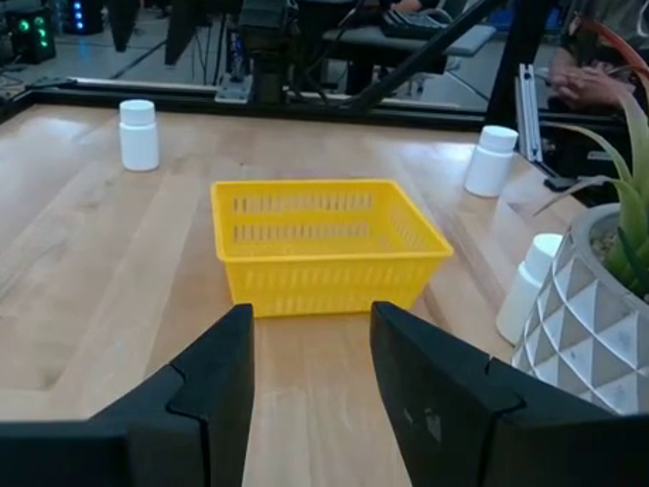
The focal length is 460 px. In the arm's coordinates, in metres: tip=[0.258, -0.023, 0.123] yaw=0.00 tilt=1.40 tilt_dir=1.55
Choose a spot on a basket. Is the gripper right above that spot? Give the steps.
Basket: at (327, 244)
Spot straight below the gripper: below the image
Gap right in the image ≈ 0.051 m
Gap up in the image ≈ 0.250 m
Image right, in the arm's axes = (cos(yaw), sin(yaw)) = (cos(0.00), sin(0.00)) = (1.000, 0.000)
Image up, in the arm's axes = (-sin(yaw), cos(yaw)) = (0.000, 1.000)
Move = gap right × image right + gap up × image up = 0.051 × (1.000, 0.000) + 0.250 × (0.000, 1.000) = (0.051, 0.250) m
New position = tip + move = (0.258, -0.023) + (0.051, 0.250) = (0.309, 0.227) m
Distance to move = √(0.051² + 0.250²) = 0.255 m
Lined up (within 0.02 m)? 0.255 ≥ 0.02, so no
